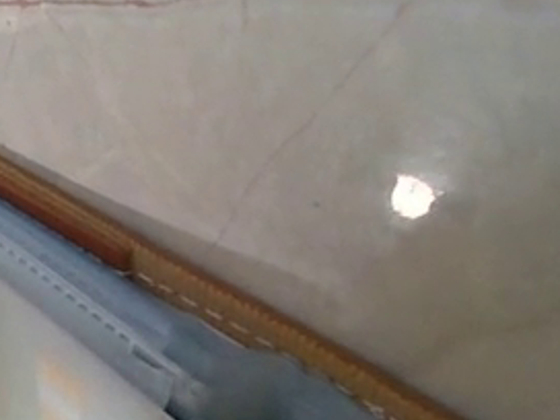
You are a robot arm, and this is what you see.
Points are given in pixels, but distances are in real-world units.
How far does point column 149, row 136 sit from point column 73, row 60? 1 cm
Estimate the distance from the camera to point column 149, row 136. 8 cm
Which is closer: point column 132, row 223, point column 538, row 297? point column 538, row 297
In this photo, does point column 270, row 330 lie less than 16 cm from the point the shot was taken from? Yes or no? yes
What's the camera's distance to point column 73, row 60? 8 cm
What's the distance from my viewpoint to point column 466, row 311? 6 cm
Depth estimate for point column 478, row 303, please. 6 cm
